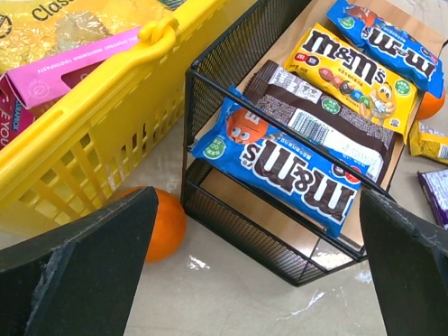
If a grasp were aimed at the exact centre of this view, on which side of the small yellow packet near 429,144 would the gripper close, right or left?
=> Left
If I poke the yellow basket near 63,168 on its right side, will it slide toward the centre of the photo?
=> No
